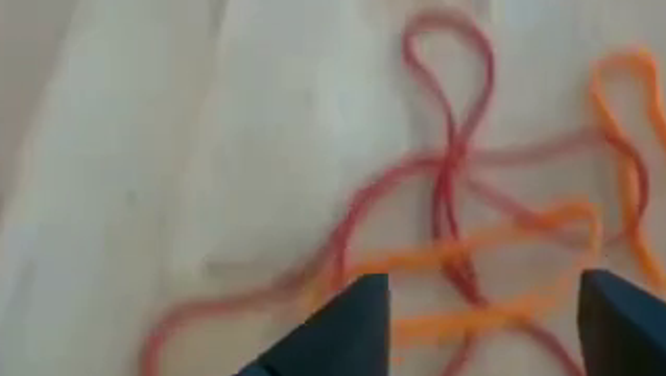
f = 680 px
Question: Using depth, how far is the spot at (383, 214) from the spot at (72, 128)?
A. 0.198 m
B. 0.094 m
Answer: B. 0.094 m

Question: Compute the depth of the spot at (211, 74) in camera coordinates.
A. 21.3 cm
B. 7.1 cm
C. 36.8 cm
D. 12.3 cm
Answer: A. 21.3 cm

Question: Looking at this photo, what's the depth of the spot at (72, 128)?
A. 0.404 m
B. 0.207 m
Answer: B. 0.207 m

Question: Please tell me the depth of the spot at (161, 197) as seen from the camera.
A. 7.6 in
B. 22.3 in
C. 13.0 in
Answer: A. 7.6 in

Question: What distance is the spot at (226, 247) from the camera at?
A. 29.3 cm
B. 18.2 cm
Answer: B. 18.2 cm

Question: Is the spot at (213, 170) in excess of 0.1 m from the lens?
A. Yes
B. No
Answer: A. Yes

